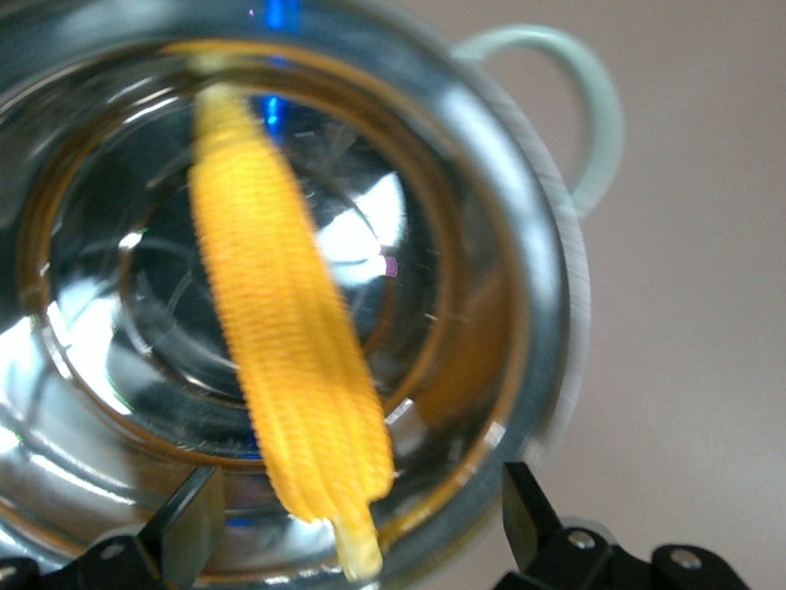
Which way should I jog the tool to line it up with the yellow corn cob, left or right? Left.
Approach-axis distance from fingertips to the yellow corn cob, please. Roughly 2.8 cm.
